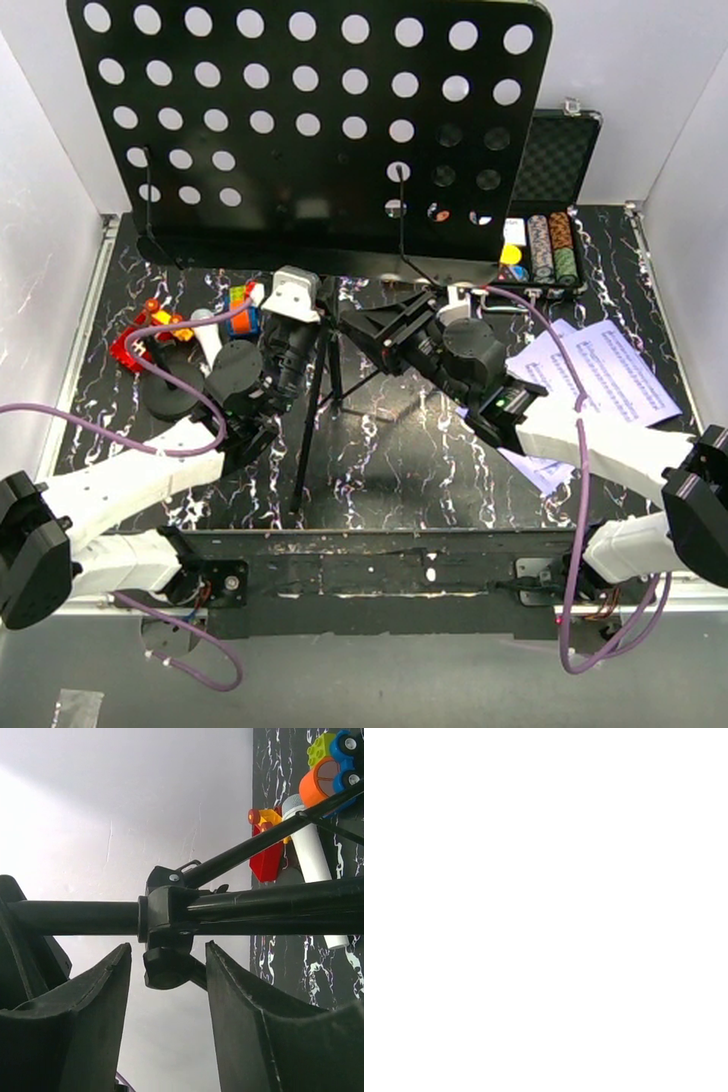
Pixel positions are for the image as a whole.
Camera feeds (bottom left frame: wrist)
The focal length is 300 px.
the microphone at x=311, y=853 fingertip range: 34.4 cm
